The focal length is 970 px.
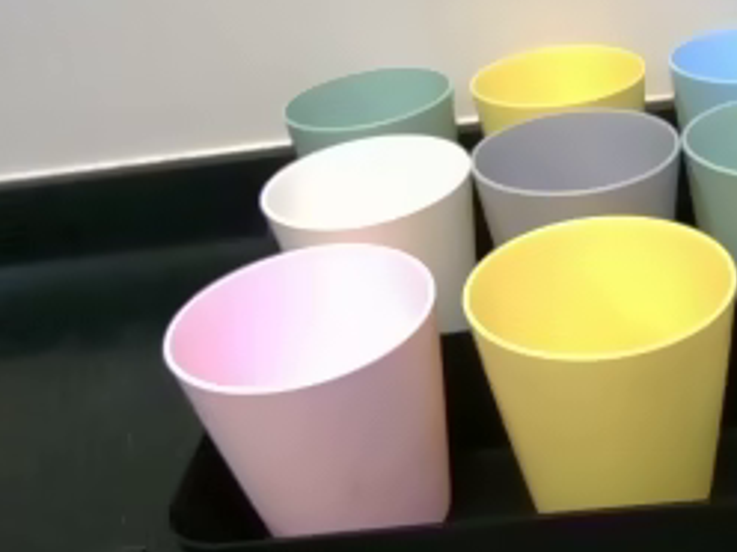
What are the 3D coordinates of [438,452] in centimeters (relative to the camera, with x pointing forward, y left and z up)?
(29.4, -2.2, -5.4)

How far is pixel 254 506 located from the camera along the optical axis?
29.2 cm

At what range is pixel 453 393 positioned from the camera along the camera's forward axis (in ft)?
1.10

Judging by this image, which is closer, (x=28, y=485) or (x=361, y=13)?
(x=28, y=485)

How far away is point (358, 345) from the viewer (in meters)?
0.31

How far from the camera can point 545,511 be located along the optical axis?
0.919ft

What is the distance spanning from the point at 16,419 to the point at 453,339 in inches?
8.33

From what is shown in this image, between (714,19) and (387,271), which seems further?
(714,19)

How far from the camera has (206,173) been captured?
0.52 meters

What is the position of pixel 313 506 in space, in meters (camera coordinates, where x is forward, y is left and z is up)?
(0.275, 0.014, -0.064)

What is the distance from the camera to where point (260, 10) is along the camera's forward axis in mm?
491

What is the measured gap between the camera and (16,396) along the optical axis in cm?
45.9

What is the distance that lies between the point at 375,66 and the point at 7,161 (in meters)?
0.20

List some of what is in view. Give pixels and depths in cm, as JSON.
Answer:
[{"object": "black tray", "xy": [628, 547], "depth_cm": 25.6}]

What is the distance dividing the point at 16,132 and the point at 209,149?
97 mm

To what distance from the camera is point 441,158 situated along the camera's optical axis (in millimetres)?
362

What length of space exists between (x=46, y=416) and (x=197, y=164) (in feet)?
0.50

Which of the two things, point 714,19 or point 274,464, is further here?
point 714,19
